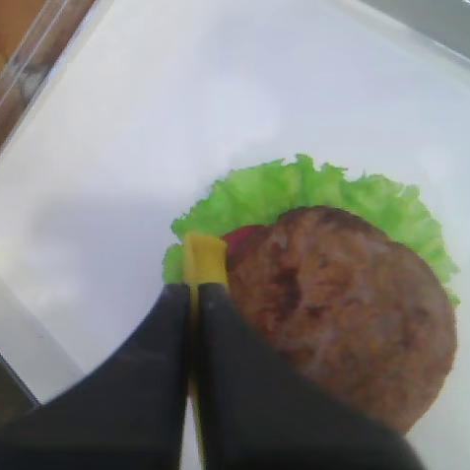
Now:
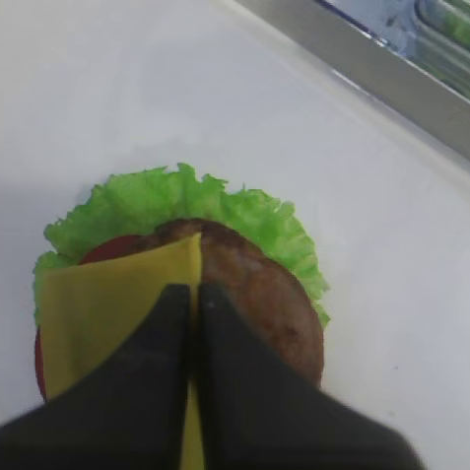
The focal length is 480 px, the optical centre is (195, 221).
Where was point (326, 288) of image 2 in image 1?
[456, 270]
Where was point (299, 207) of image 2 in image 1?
[423, 190]
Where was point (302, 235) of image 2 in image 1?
[428, 217]
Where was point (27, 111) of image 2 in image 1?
[148, 118]
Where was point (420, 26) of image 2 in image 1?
out of view
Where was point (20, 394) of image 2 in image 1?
hidden
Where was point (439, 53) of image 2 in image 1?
out of view
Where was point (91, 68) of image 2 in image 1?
[204, 73]
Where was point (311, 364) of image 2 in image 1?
[446, 344]
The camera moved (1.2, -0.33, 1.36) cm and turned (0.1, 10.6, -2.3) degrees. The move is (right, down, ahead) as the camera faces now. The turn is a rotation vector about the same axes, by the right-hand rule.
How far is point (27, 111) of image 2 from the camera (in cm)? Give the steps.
Match in image 1: (148, 118)
Lens distortion: small
With the camera's turn undone = (148, 118) rotated by (-0.1, -10.6, 2.3) degrees = (60, 112)
Disparity in x = 60 - 27 = 33 px
Pixels from centre = 60 - 195 = -135 px
Depth = (focal length * move right - pixels from centre * move ahead) / disparity = (480 * 1.2 - (-135) * 1.36) / 33 = (576 - (-183.6)) / 33 = 759.6 / 33 = 23.0 cm
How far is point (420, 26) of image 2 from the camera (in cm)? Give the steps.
Match in image 1: out of view, so can't triangulate
Estimated depth ≈ 16.2 cm
